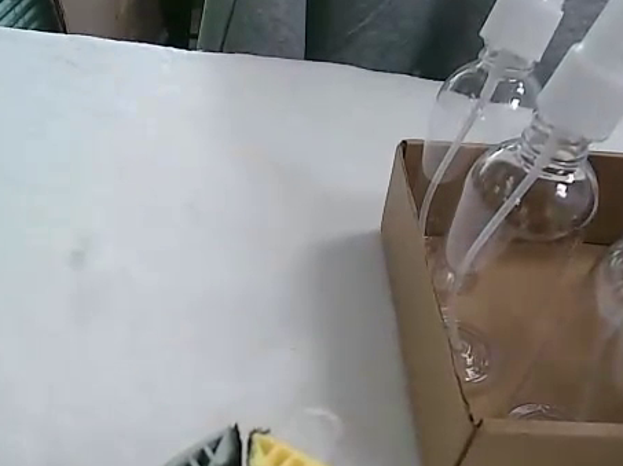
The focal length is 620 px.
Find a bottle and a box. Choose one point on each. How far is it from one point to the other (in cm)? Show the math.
Bottle: at (530, 195), depth ≈ 18.9 cm
Box: at (487, 461), depth ≈ 18.7 cm
Offset in the image plane ≈ 8.1 cm
Depth offset = 18.9 - 18.7 = 0.2 cm
Straight-line distance = sqrt(offset in the image plane^2 + depth offset^2) = sqrt(8.1^2 + 0.2^2) = 8.1 cm
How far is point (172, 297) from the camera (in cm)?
26.5
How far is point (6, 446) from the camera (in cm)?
21.3
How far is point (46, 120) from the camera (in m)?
0.348
